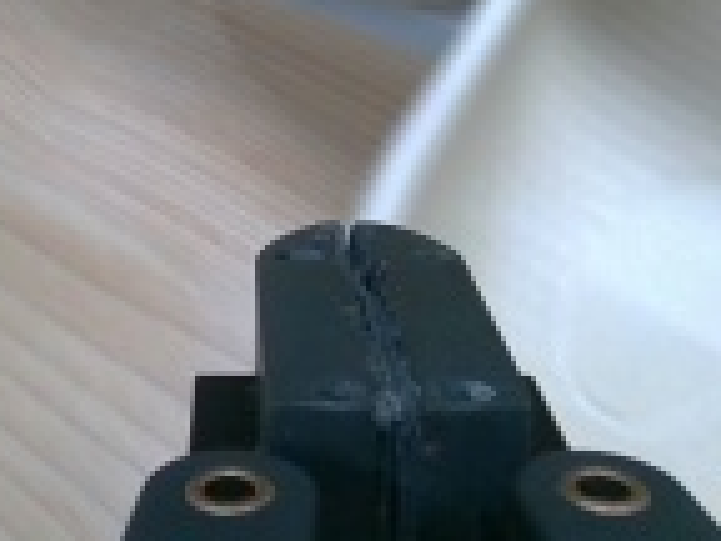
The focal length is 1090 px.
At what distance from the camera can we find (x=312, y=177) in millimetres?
211

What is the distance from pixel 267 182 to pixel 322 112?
1.9cm

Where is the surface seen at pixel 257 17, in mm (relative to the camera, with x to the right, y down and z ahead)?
(-22, -54, 232)

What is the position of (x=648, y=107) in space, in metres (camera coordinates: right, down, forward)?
(0.048, -0.028, 0.189)

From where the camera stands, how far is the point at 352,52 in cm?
22.5

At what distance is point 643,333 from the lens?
0.590ft

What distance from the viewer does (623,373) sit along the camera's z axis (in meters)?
0.18

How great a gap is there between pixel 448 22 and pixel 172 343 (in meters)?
0.08

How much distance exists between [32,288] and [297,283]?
4.83 inches

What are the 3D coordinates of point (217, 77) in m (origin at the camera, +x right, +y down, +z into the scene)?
(-0.030, -0.040, 0.224)

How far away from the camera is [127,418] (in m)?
0.19

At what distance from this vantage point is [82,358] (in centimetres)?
19.6

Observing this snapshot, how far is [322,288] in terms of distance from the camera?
94 mm

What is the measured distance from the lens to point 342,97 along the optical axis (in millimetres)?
220

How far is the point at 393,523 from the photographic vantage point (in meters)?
0.08

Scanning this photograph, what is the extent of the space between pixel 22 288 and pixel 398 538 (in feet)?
0.47
